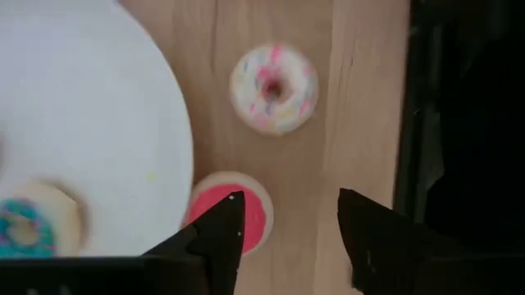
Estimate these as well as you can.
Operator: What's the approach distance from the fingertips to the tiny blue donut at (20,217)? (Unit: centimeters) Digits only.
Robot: 3.0
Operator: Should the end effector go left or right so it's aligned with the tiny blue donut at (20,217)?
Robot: left
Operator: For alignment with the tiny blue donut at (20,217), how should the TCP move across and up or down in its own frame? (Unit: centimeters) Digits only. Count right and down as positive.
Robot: (-14.8, 3.1)
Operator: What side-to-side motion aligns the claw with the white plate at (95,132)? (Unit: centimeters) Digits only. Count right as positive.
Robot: -11.1
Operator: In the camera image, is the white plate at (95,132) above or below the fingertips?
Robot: above
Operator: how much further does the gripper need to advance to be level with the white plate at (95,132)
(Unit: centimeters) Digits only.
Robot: 5.5
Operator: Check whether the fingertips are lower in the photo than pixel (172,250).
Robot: no
